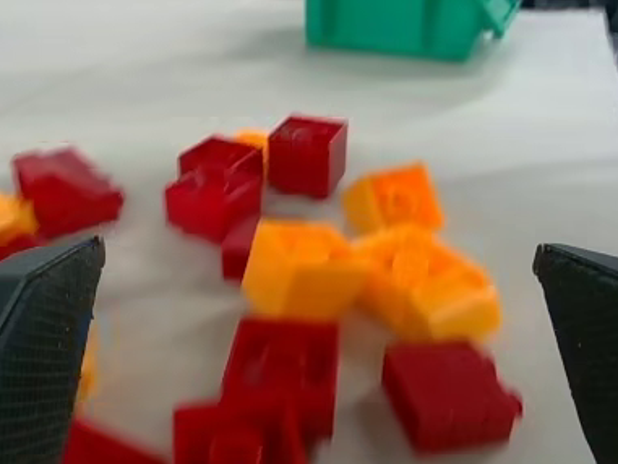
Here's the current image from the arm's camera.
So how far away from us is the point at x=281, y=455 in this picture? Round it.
Around 6 in.
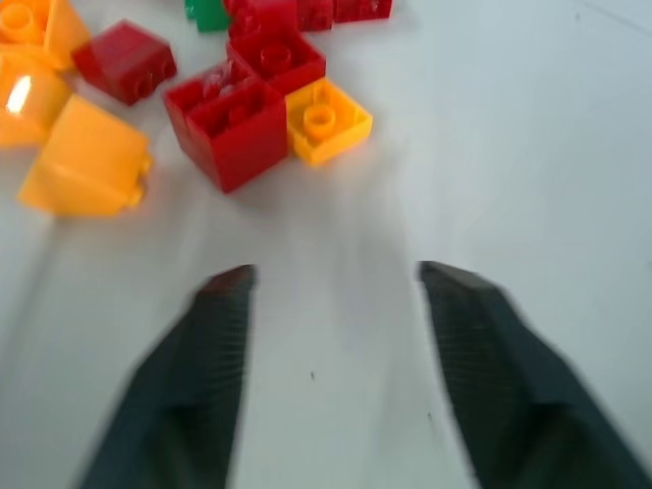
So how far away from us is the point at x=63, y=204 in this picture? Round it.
Around 6 in.
